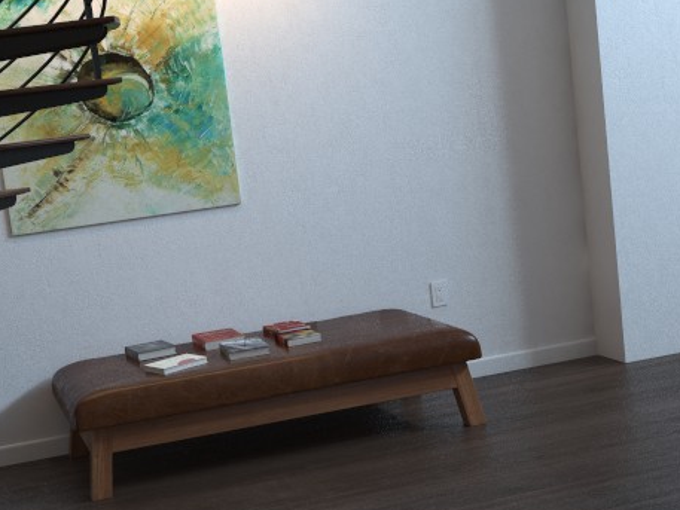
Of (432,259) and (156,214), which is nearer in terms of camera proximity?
(156,214)

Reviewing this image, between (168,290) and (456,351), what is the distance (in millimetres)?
1449

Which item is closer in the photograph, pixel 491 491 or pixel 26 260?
pixel 491 491

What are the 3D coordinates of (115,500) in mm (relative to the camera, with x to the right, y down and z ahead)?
(-920, 1004, 5337)

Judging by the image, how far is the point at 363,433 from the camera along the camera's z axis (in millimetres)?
5952

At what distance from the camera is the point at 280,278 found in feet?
21.2

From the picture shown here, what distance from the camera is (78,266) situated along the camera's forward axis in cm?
617

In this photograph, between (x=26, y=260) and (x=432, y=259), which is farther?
(x=432, y=259)

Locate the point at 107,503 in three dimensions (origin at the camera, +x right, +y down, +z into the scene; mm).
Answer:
(-945, 1011, 5307)

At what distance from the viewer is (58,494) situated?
18.1 ft

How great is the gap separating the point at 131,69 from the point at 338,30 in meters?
1.03

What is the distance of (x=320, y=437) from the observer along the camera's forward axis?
5962 mm

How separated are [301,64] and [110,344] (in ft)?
5.34

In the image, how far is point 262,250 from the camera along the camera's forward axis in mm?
6434

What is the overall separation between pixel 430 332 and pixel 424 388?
9.9 inches

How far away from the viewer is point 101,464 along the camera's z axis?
17.7ft

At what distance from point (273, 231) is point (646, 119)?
6.42 feet

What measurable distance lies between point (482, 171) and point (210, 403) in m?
2.09

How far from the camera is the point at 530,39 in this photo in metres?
6.79

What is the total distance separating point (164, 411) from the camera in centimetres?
541

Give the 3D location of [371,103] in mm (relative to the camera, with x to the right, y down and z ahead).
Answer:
(152, -745, 6550)

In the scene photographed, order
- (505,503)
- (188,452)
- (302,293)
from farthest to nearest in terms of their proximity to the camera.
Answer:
1. (302,293)
2. (188,452)
3. (505,503)

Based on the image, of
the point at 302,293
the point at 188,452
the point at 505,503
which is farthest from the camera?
the point at 302,293
